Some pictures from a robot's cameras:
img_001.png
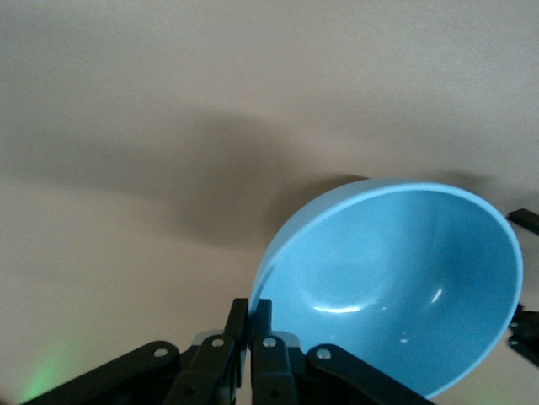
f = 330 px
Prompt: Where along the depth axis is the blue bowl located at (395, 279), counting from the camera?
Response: approx. 20.1 centimeters

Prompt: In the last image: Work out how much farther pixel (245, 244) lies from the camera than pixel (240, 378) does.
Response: approx. 21.9 centimeters

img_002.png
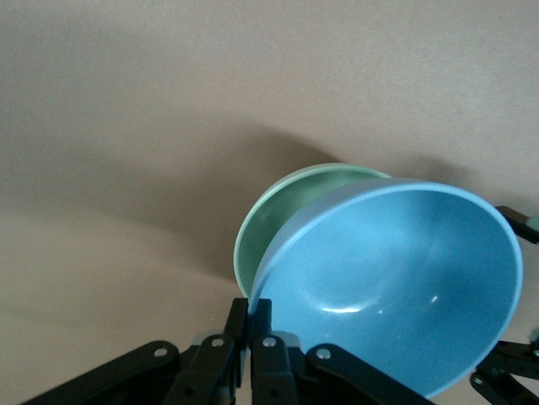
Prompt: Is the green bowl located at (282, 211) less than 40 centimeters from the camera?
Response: yep

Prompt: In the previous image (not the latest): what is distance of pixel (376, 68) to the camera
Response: approx. 27.6 centimeters

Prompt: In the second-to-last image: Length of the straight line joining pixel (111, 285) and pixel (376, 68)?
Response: approx. 35.6 centimeters

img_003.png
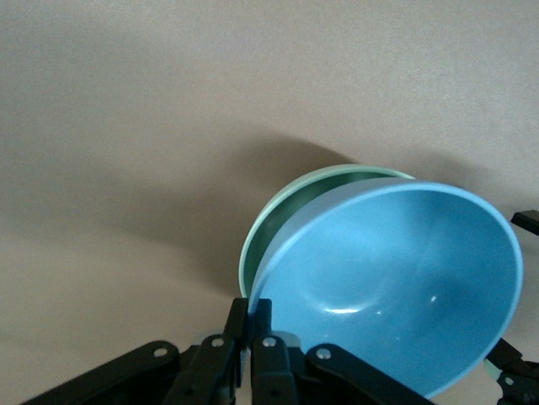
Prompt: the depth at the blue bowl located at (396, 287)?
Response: approx. 20.4 centimeters

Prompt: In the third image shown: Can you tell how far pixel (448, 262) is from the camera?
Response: approx. 18.4 centimeters

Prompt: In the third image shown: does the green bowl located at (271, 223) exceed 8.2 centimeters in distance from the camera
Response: yep

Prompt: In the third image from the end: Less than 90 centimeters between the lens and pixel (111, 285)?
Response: yep

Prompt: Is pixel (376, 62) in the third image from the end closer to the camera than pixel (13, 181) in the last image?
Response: nope

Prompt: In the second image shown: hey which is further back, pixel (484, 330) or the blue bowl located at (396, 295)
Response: the blue bowl located at (396, 295)

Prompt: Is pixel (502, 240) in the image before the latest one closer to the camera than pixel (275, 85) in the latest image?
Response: yep

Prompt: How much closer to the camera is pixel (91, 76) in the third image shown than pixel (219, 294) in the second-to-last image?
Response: 9.5 centimeters

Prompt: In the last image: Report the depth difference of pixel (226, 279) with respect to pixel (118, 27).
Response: approx. 6.9 centimeters

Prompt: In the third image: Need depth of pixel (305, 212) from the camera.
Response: approx. 15.0 centimeters

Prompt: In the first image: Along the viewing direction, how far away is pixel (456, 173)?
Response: approx. 31.9 centimeters

